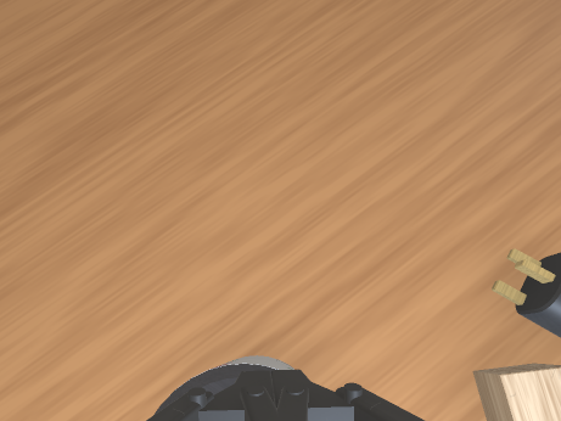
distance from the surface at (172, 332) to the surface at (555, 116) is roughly 29.2 centimetres
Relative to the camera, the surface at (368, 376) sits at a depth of 23.5 centimetres.
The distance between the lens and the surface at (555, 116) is 29.1 centimetres.
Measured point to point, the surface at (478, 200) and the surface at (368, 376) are 13.3 centimetres apart.
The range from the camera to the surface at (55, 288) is 24.7 centimetres.
